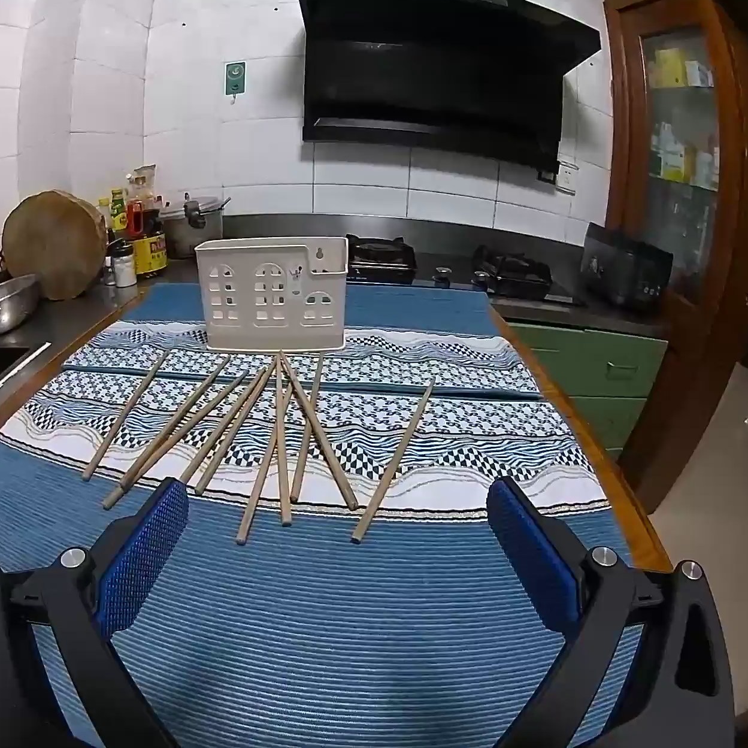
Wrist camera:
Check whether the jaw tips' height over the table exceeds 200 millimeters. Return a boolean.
false
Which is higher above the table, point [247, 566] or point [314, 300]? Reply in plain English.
Of point [247, 566] and point [314, 300], point [314, 300] is higher.
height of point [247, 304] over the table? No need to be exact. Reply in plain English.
Point [247, 304] is 66 millimeters above the table.
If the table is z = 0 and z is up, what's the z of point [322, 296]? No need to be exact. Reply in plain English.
Relative to the table, the height of point [322, 296] is 75 millimeters.
